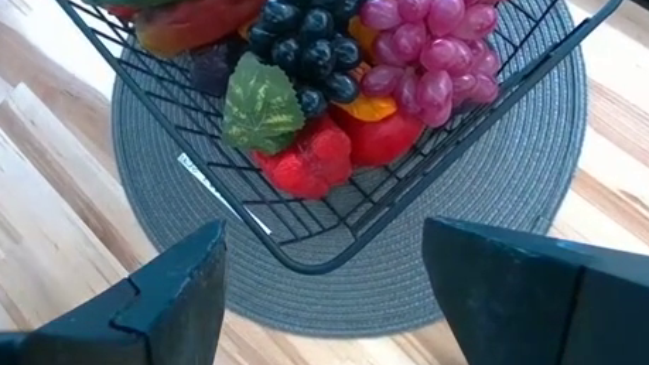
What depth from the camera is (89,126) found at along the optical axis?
0.383 meters

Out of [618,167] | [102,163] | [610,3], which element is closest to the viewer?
[610,3]

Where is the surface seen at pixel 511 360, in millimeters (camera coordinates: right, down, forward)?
(30, 28, 77)

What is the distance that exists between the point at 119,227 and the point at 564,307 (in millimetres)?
362

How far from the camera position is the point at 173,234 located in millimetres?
359

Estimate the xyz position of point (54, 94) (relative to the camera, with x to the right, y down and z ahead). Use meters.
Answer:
(-0.246, -0.080, 0.392)

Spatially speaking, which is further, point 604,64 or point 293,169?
point 604,64

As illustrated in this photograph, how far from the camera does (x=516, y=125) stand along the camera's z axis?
34.6 centimetres

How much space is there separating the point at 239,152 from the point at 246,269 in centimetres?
9.2

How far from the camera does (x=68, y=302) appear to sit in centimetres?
35.9

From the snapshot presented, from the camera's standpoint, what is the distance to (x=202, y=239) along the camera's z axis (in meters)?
0.090

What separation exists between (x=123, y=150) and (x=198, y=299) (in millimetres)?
334

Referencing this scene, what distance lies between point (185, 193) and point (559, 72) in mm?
299

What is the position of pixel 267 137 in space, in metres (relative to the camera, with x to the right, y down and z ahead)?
(-0.032, -0.025, 0.255)

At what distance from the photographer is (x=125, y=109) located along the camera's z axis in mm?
381

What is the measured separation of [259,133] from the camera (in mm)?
249

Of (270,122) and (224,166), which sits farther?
(224,166)

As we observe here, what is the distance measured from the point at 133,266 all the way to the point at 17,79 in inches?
8.44

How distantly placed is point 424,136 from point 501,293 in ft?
0.921

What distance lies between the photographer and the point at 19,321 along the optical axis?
361 millimetres

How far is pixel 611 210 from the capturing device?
0.332 meters

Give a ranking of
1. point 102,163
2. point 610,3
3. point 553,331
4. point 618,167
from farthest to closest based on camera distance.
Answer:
point 102,163 → point 618,167 → point 610,3 → point 553,331
